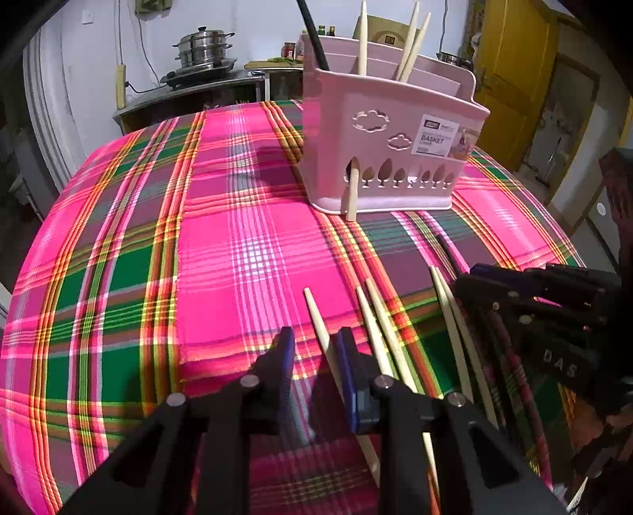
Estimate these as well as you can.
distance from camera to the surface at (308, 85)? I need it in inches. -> Around 5.7 inches.
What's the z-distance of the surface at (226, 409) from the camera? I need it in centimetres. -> It's 6.5 centimetres away.
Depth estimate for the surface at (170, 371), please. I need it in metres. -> 0.108 metres.
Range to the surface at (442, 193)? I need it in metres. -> Close to 0.198 metres.
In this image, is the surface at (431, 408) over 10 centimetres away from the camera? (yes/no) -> No
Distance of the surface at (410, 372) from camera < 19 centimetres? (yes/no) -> Yes
